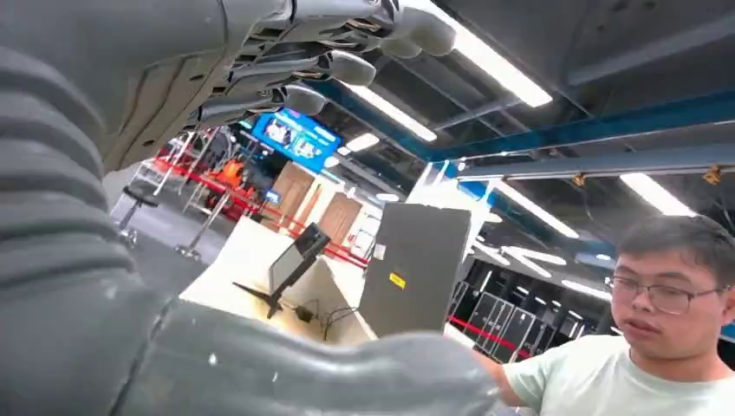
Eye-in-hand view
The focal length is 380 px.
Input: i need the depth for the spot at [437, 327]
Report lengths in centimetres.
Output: 50.9 centimetres.
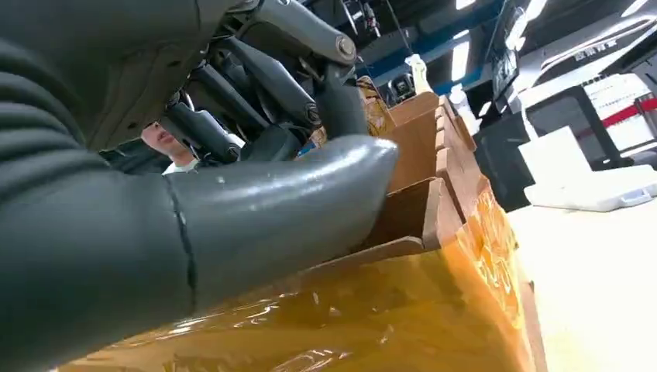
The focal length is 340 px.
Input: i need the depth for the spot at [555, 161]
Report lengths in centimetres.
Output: 38.2 centimetres.
